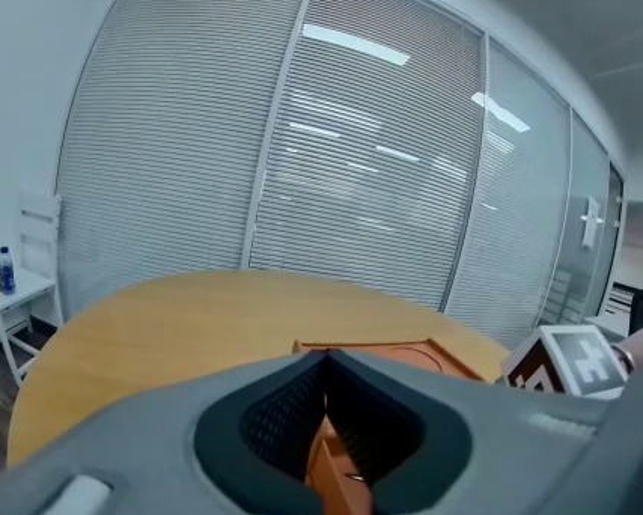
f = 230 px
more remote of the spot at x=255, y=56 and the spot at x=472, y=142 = The spot at x=472, y=142.
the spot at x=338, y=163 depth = 0.967 m.
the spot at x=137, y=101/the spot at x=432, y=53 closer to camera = The spot at x=137, y=101.
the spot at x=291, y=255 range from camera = 1.029 m.
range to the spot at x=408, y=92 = 0.932 m.
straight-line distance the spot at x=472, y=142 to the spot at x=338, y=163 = 0.814 m.
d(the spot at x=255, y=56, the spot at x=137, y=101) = 0.596 m.
